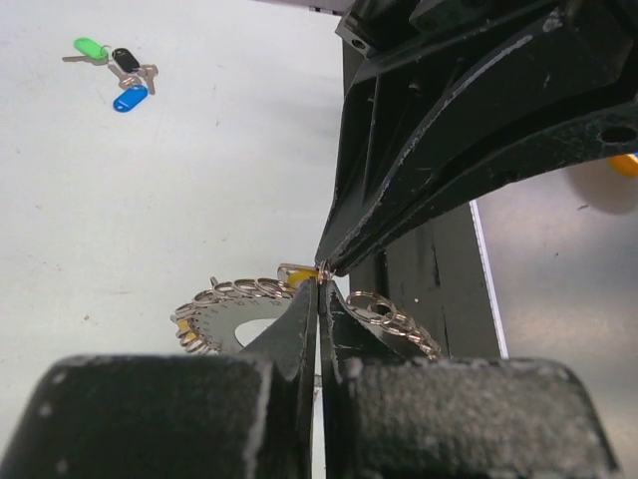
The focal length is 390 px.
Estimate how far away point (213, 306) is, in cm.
19.8
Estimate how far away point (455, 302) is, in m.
0.425
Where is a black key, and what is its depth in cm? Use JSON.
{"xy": [123, 57], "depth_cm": 50.6}
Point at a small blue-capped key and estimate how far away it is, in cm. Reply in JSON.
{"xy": [136, 94], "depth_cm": 48.2}
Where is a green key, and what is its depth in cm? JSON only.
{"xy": [94, 50], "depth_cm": 50.5}
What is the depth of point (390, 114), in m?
0.147
